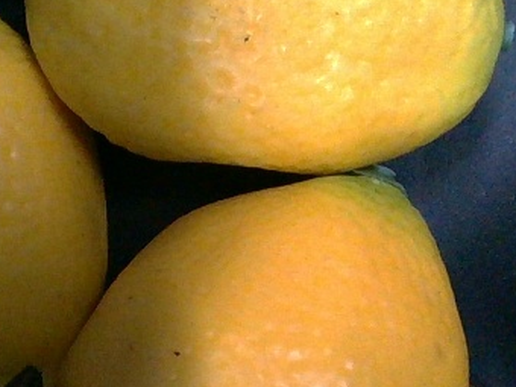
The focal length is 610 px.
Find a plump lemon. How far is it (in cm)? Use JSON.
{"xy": [308, 29], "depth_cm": 8.0}
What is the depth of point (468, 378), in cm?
8.8
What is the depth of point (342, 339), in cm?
7.4
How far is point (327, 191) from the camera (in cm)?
8.9
